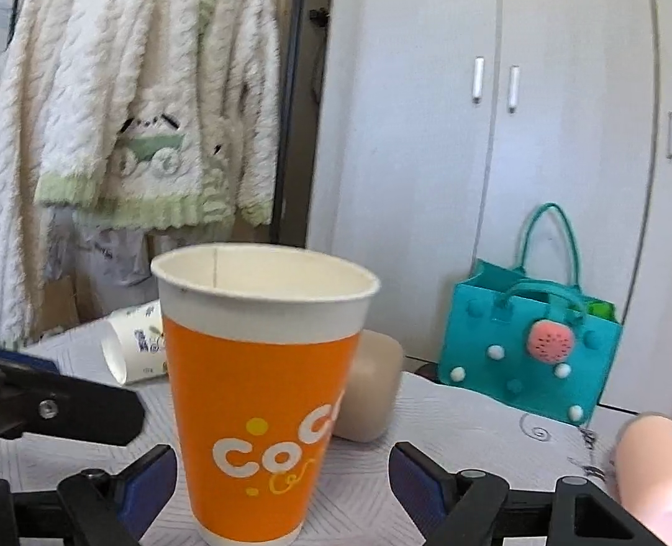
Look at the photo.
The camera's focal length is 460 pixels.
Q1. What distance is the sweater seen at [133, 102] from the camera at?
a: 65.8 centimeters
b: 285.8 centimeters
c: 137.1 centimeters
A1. a

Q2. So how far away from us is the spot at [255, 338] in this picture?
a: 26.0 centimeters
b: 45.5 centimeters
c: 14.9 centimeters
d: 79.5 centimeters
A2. c

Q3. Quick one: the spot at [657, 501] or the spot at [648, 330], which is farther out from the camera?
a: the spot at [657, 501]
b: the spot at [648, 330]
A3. b

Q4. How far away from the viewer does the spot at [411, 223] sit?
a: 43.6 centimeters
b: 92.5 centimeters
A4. b

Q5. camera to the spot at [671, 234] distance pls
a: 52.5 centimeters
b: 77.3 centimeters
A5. b

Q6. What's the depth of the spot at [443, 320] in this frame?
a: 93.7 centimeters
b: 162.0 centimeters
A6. a

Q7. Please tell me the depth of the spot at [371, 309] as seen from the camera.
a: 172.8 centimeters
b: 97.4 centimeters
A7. b

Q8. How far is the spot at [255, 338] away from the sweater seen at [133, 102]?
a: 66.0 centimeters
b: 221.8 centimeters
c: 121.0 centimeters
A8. a

